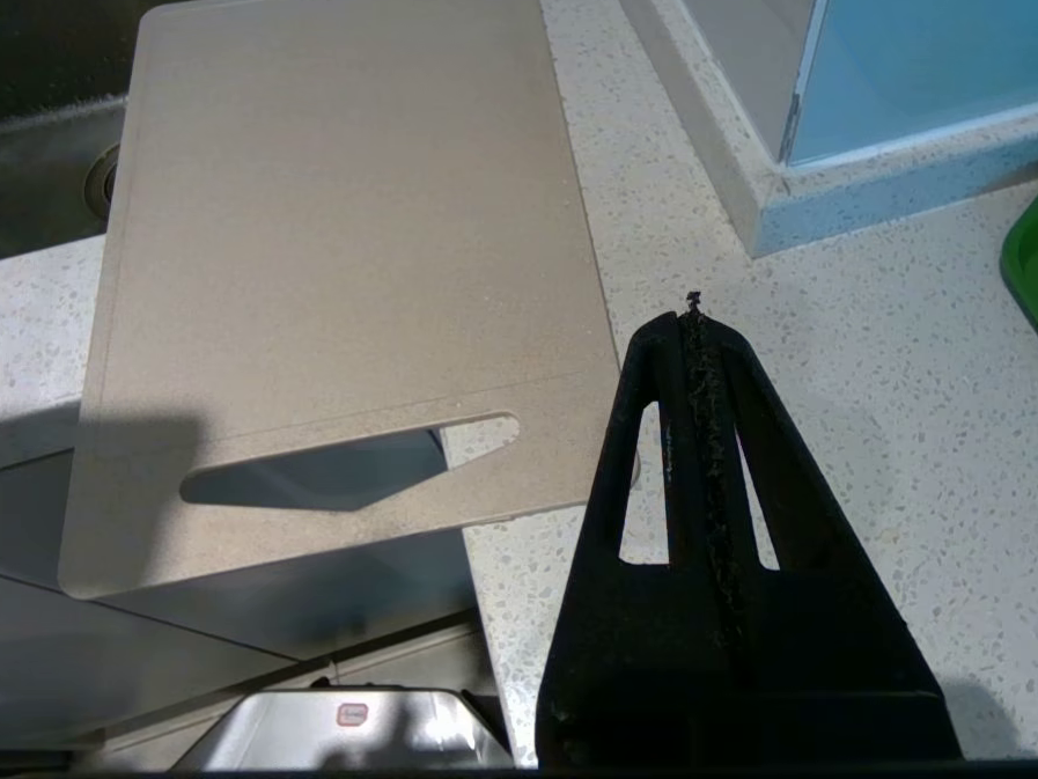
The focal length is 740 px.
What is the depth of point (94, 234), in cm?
68.5
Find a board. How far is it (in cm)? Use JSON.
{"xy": [336, 258], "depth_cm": 38.6}
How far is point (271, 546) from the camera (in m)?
0.315
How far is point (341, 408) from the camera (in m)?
0.347
